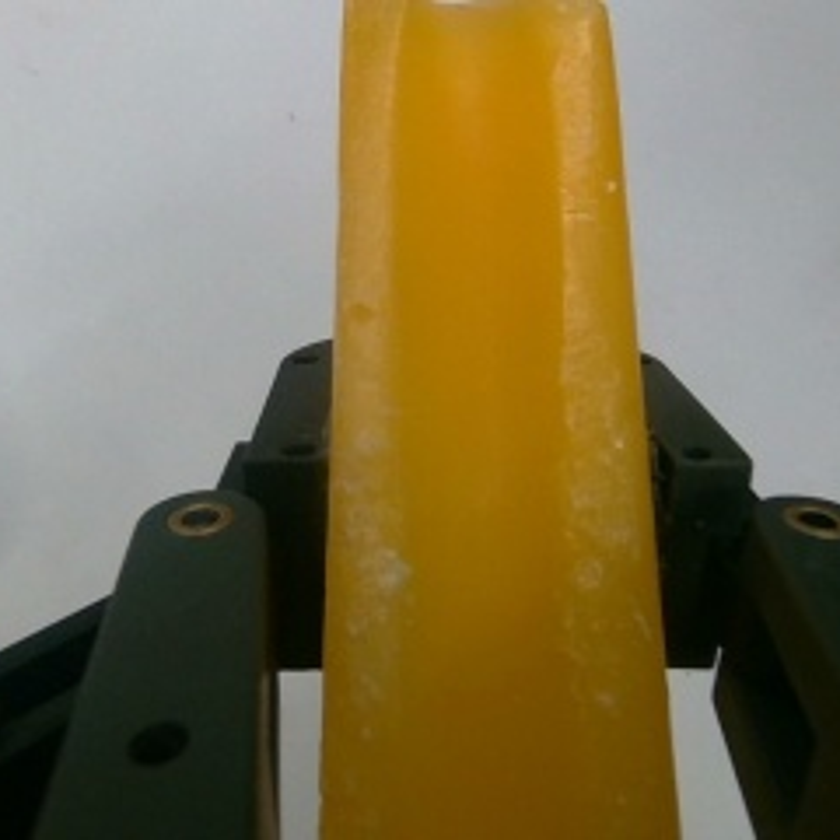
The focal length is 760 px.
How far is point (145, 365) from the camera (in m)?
0.248
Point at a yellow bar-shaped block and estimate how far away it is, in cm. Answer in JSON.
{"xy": [495, 694], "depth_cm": 6.9}
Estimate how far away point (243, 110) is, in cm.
29.5
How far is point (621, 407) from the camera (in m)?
0.077
